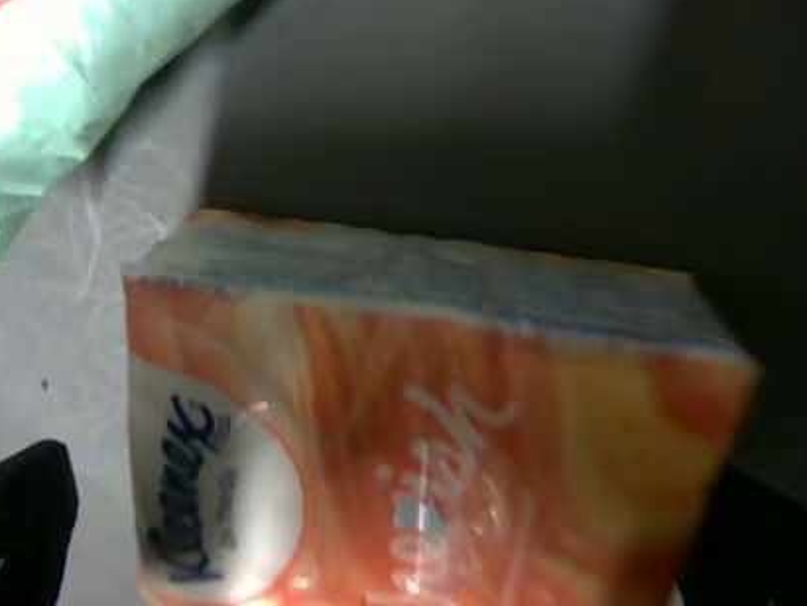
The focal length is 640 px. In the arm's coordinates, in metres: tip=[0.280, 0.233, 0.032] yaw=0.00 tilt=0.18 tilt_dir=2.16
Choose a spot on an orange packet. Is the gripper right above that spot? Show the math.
Orange packet: at (437, 412)
Where the gripper would land: (355, 478)
Gap right in the image ≈ 0.011 m
Gap up in the image ≈ 0.022 m
Image right, in the arm's axes = (cos(yaw), sin(yaw)) = (cos(0.00), sin(0.00)) = (1.000, 0.000)
Image up, in the arm's axes = (-sin(yaw), cos(yaw)) = (0.000, 1.000)
Move = gap right * image right + gap up * image up = 0.011 * (1.000, 0.000) + 0.022 * (0.000, 1.000) = (0.011, 0.022) m
New position = tip + move = (0.280, 0.233) + (0.011, 0.022) = (0.291, 0.255) m
Distance to move = sqrt(0.011^2 + 0.022^2) = 0.025 m
Lined up (within 0.02 m)? 0.025 >= 0.02, so no
